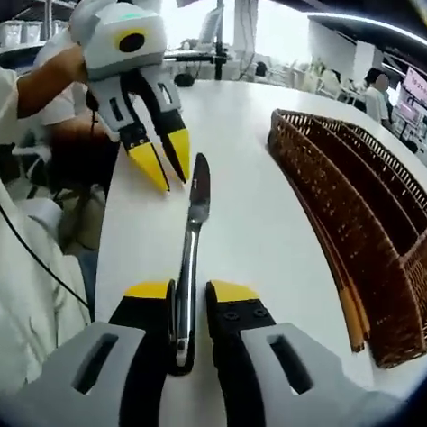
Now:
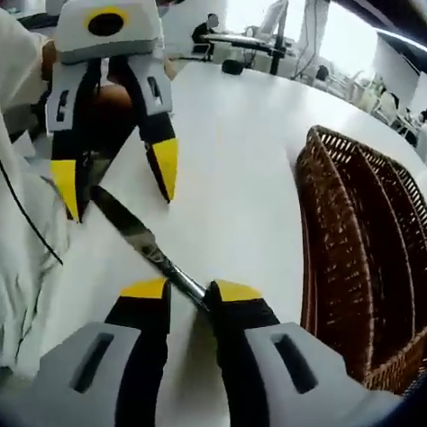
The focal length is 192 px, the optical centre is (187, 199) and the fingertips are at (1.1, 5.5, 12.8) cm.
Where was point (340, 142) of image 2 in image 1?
[298, 119]
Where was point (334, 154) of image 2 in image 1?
[296, 129]
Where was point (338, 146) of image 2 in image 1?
[297, 122]
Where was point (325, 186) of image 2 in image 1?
[299, 151]
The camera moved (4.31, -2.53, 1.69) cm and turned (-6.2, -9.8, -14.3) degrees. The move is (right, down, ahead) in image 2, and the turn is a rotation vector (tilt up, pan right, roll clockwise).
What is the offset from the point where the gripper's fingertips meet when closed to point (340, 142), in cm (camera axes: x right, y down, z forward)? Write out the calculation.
Same point in image 1: (298, 119)
Lens distortion: too large to triangulate
Estimated depth ≈ 18.1 cm
Right of the camera ≈ 19.9 cm
Down from the camera ≈ -7.3 cm
From the fingertips = (right, down, depth) - fingertips = (19.9, -7.3, 18.1) - (1.1, 5.5, 12.8) = (18.8, -12.8, 5.3) cm
Would the fingertips close on that exact spot? no
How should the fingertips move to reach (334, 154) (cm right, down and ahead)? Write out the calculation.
Same point in image 1: (296, 129)
Lens distortion: too large to triangulate
Estimated depth ≈ 19.5 cm
Right of the camera ≈ 19.7 cm
Down from the camera ≈ -6.0 cm
From the fingertips = (right, down, depth) - fingertips = (19.7, -6.0, 19.5) - (1.1, 5.5, 12.8) = (18.6, -11.5, 6.7) cm
Would the fingertips close on that exact spot? no
